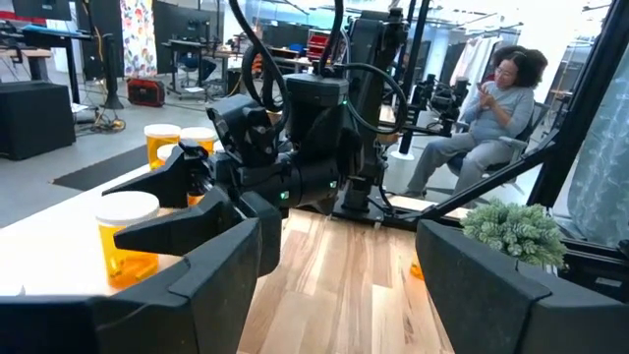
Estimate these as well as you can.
forward gap from the jaw tips along the gripper's pointing direction to the white cap at pixel (125,207): 0.122 m
the white cap at pixel (125,207) L-R distance from jaws: left by 0.156 m
